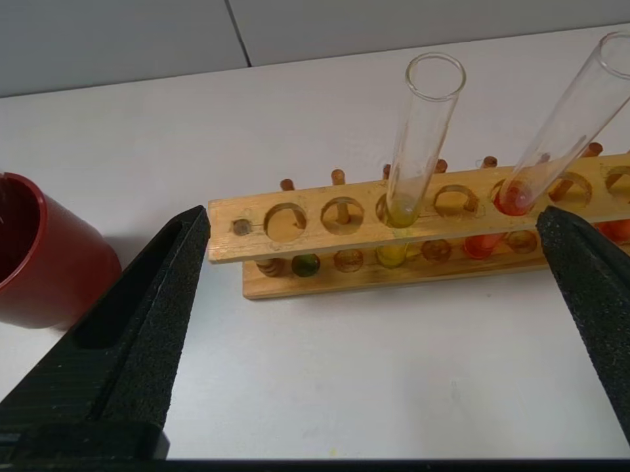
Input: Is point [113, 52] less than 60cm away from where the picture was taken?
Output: Yes
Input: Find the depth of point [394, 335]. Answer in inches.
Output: 11.1
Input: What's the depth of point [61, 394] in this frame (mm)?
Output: 70
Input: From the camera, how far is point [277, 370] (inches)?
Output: 11.2
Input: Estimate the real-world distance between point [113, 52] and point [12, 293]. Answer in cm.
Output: 23.5
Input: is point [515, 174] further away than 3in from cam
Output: Yes
